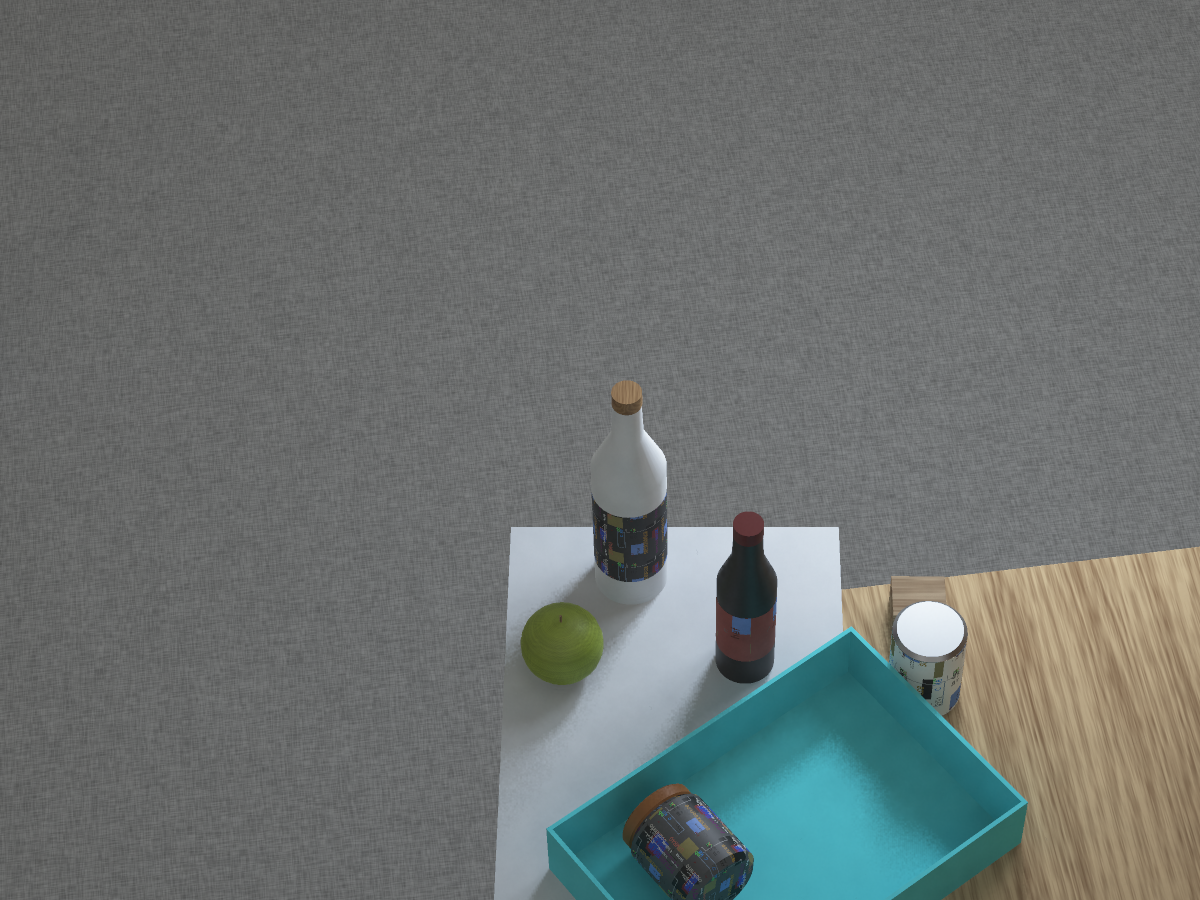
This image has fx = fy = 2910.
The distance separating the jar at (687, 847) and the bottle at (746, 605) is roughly 0.26 m.
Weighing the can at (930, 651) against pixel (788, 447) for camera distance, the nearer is the can at (930, 651).
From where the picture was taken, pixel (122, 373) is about 4.38 m away.
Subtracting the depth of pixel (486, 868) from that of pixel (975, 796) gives -0.97 m.
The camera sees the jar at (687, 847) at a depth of 2.75 m.
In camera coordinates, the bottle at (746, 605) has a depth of 2.85 m.
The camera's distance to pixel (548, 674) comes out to 2.92 m.
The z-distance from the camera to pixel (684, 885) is 2.74 m.
